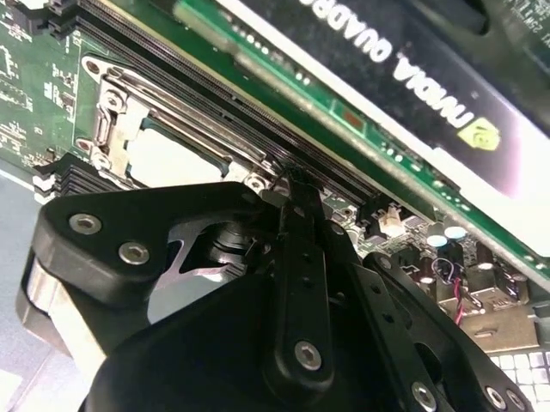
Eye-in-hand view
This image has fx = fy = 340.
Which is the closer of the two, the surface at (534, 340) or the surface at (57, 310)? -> surface at (57, 310)
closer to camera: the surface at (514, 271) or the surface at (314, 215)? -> surface at (314, 215)
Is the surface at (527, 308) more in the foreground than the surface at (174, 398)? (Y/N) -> N
